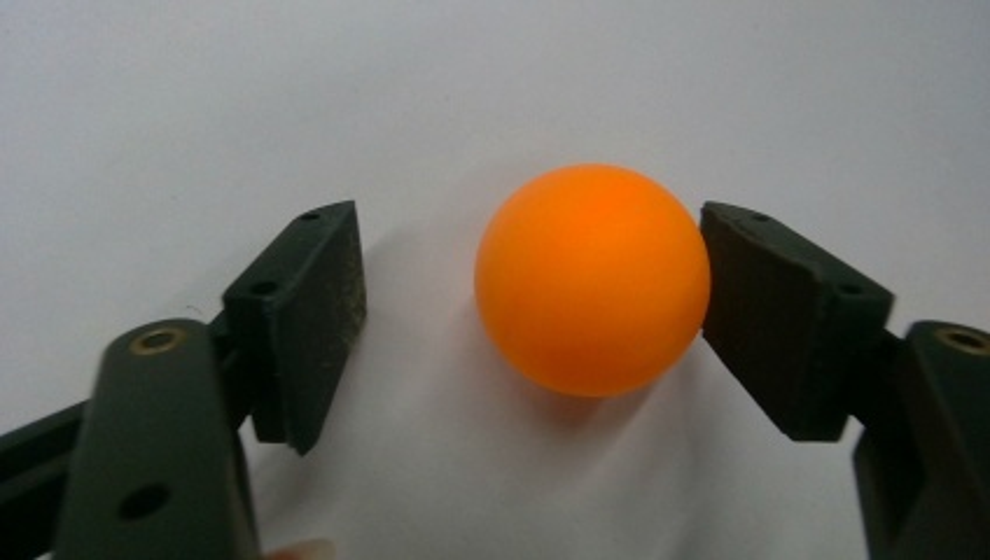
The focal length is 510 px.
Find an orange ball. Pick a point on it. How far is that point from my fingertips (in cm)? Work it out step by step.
Where the fingertips would meet: pixel (516, 258), depth ≈ 10.8 cm
Orange ball: pixel (591, 276), depth ≈ 7.3 cm
Forward = object depth - fingertip depth = 7.3 - 10.8 = -3.5 cm
Right of the fingertips ≈ 0.9 cm
Down from the fingertips ≈ 0.4 cm
Straight-line distance = √(forward² + right² + down²) = √((-3.5)² + 0.9² + 0.4²) = 3.6 cm
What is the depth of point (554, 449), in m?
0.10
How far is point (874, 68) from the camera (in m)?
0.16
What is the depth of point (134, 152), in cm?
10.8
